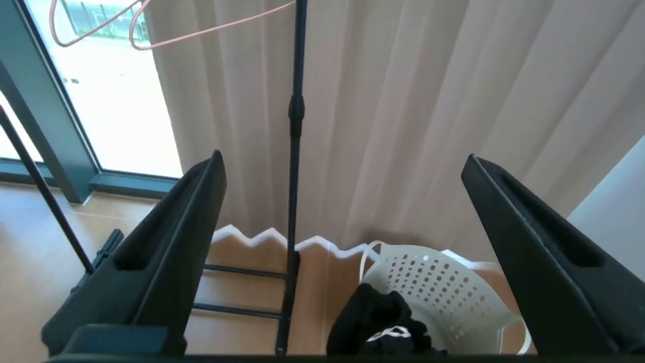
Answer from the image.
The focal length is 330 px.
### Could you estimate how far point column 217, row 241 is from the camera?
4.7 ft

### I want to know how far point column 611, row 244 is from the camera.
3.4 ft

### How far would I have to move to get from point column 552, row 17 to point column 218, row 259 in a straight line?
4.5 ft

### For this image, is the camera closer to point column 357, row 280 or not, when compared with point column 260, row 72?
no

